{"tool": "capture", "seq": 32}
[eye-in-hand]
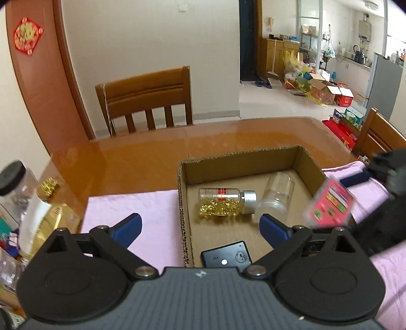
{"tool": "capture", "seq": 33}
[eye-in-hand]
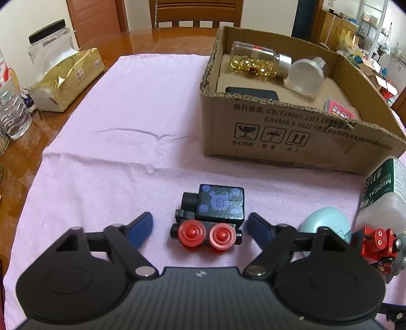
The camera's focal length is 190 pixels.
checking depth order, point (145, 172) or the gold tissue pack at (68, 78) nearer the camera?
point (145, 172)
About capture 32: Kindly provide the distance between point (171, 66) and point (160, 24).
approx. 1.6 feet
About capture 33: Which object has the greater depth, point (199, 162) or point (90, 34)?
point (90, 34)
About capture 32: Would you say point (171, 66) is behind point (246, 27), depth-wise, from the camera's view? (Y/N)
N
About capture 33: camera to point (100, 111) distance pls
approx. 0.8 feet
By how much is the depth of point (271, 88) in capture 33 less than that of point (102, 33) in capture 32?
3.4 feet
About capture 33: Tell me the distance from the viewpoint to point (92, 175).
approx. 0.6 feet
